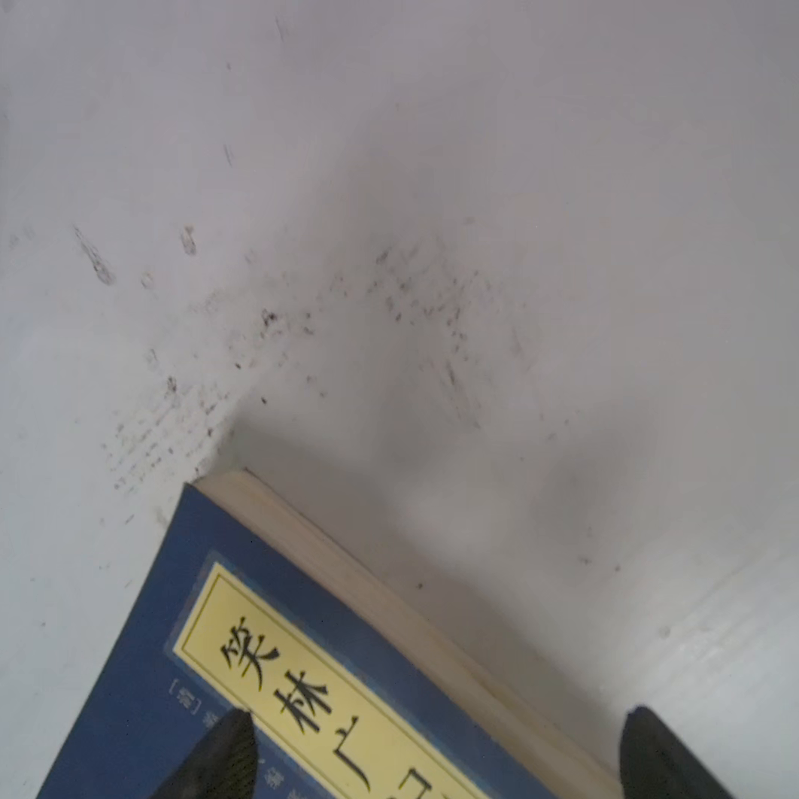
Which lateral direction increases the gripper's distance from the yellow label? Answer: Right.
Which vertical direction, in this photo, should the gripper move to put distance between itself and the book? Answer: Up.
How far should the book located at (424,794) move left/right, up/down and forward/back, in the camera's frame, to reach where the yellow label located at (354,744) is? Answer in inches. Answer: Left by 0.7 in / up by 0.4 in / forward by 0.2 in.
